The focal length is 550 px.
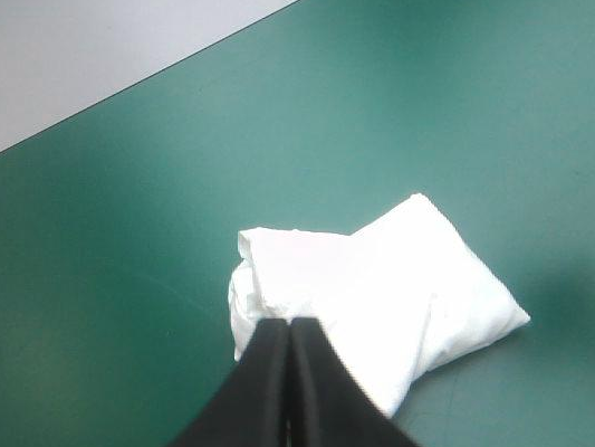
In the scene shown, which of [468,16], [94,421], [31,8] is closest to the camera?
[94,421]

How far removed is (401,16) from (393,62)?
0.07 metres

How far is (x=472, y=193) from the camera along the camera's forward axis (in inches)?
19.95

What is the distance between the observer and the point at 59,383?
489 millimetres

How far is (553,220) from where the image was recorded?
0.48 meters

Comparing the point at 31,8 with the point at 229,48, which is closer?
the point at 229,48

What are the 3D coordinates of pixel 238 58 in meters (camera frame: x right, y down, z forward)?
(-0.068, -0.189, 0.628)

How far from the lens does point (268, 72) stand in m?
0.61

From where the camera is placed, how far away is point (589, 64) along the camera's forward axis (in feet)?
1.81

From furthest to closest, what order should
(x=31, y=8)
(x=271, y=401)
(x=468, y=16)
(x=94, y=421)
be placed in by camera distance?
(x=31, y=8), (x=468, y=16), (x=94, y=421), (x=271, y=401)

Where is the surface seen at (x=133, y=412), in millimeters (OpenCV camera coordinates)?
(-138, 159, 468)

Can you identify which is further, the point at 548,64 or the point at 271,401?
the point at 548,64

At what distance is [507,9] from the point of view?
59.8 cm

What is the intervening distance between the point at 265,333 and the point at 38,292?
1.612 feet

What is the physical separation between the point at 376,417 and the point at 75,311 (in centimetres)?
49.3

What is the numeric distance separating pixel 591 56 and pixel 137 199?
476mm

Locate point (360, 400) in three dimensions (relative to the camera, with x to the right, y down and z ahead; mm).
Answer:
(9, 27, 85)

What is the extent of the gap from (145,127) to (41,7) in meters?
1.60

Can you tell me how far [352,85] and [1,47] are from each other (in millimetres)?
1680

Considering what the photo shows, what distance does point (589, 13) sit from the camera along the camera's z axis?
578 millimetres

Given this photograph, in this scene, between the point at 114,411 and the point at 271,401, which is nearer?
the point at 271,401

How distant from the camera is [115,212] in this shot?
56.1 centimetres

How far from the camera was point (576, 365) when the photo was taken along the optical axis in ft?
1.42
